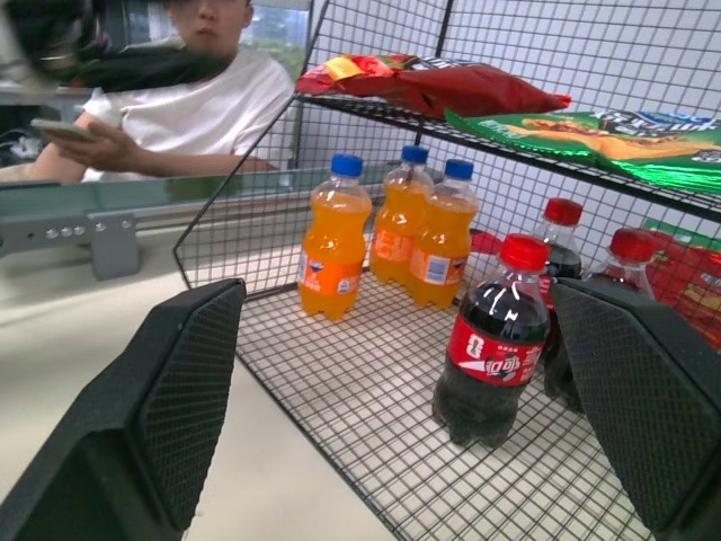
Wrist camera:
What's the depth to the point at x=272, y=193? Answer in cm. Looks like 59.6 centimeters.
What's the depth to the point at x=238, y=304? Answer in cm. Looks like 10.0 centimeters.
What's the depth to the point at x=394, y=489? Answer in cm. Looks like 30.2 centimeters.
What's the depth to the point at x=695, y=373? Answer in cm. Looks like 6.4 centimeters.
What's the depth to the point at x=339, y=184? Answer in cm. Looks like 43.2 centimeters.
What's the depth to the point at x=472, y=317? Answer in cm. Looks like 33.2 centimeters.
